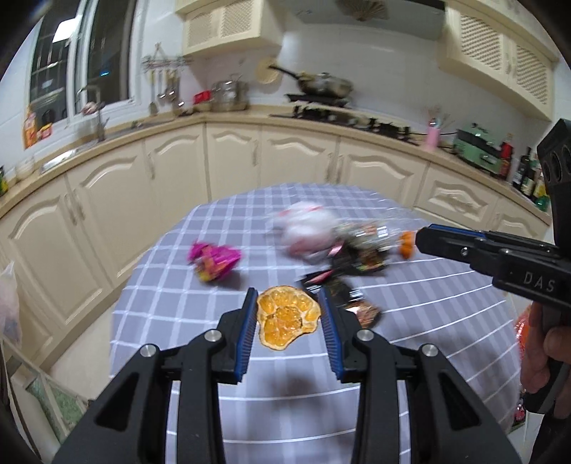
From this vantage point, how far off is the table seen at x=446, y=303? Reply in plain English. In this image, the depth of the table seen at x=446, y=303 is roughly 22.1 cm.
Estimate depth: the orange peel seen at x=286, y=316. Reply in plain English. The camera is separated from the orange peel seen at x=286, y=316 by 10.9 cm.
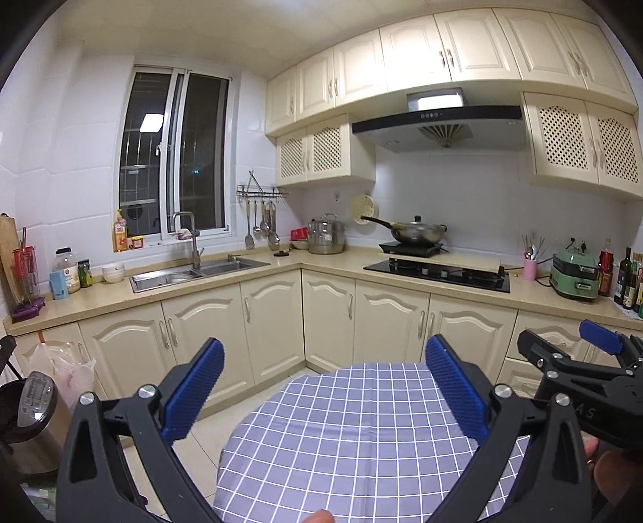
From this vantage point, how far off is the grey-blue checked cloth seen at x=354, y=435? Reply in plain English. In this image, the depth of the grey-blue checked cloth seen at x=354, y=435 is roughly 37.0 cm.
Estimate depth: the surface at x=512, y=238. Reply in plain English. The camera is separated from the surface at x=512, y=238 by 112.6 cm.
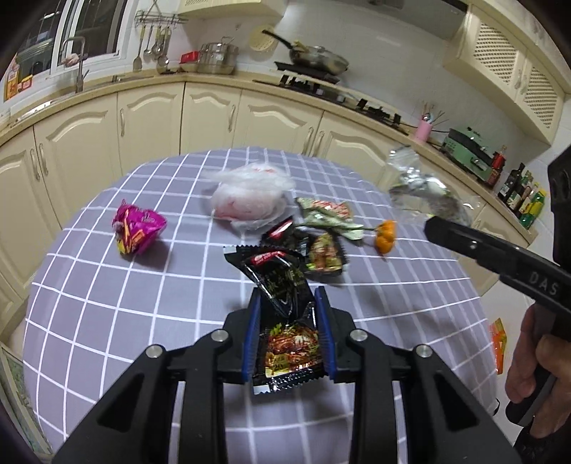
From this vantage point, how far off is the black snack wrapper seen at x=286, y=313? Reply in plain English. In this image, the depth of the black snack wrapper seen at x=286, y=313 is roughly 11.4 cm.
Estimate depth: the pink wrapper seen at x=137, y=230. Reply in plain English. The camera is separated from the pink wrapper seen at x=137, y=230 by 14.8 cm.
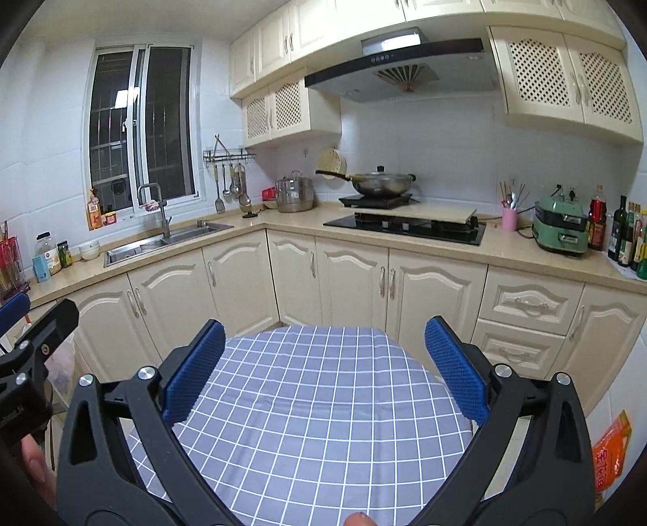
From this vantage point, how far off is the long dark handle seen at x=332, y=174? Reply in plain English. In this image, the depth of the long dark handle seen at x=332, y=174 is roughly 117.2 cm.
Estimate depth: the surface at x=254, y=132. Reply in plain English. The camera is separated from the surface at x=254, y=132 by 174.2 cm.
